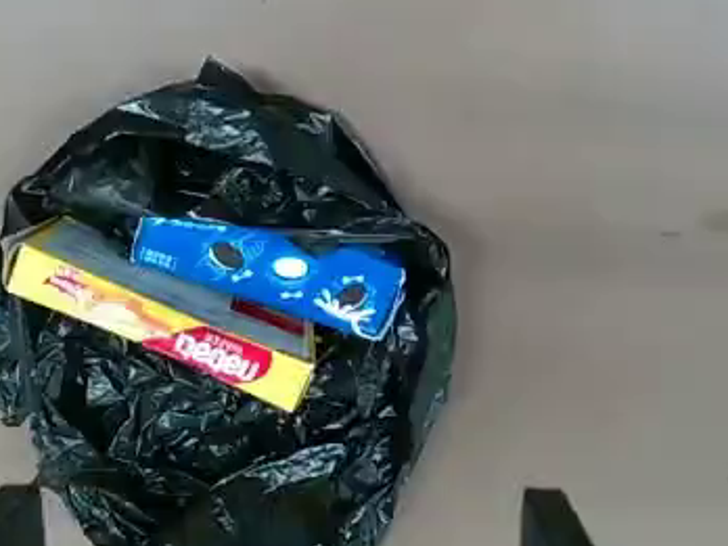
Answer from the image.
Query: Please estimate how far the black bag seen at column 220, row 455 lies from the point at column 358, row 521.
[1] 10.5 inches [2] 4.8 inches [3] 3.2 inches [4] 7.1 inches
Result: 2
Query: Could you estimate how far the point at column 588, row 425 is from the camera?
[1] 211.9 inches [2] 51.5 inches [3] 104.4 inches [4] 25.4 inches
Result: 4
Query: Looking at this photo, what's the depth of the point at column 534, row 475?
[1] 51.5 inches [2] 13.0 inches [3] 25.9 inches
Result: 3
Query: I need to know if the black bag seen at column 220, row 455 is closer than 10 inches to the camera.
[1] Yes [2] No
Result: 2
